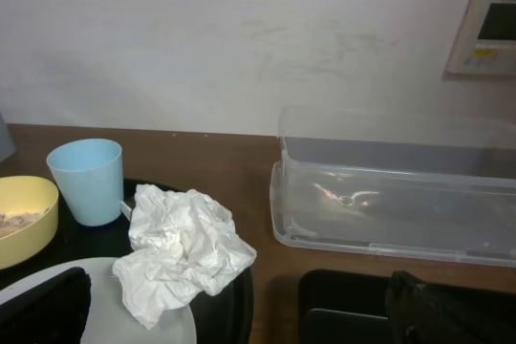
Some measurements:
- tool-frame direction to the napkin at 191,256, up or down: down
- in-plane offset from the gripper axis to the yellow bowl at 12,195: left by 27 centimeters, down by 11 centimeters
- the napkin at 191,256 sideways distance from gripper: left by 4 centimeters
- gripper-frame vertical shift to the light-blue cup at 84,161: down by 7 centimeters
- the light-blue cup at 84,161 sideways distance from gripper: left by 19 centimeters
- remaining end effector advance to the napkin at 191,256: 14 centimeters
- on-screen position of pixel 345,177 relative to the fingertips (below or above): above
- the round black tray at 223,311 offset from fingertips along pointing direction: 12 centimeters
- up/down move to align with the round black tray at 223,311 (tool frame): down by 15 centimeters
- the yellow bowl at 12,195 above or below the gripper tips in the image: above
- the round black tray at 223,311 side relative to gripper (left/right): left
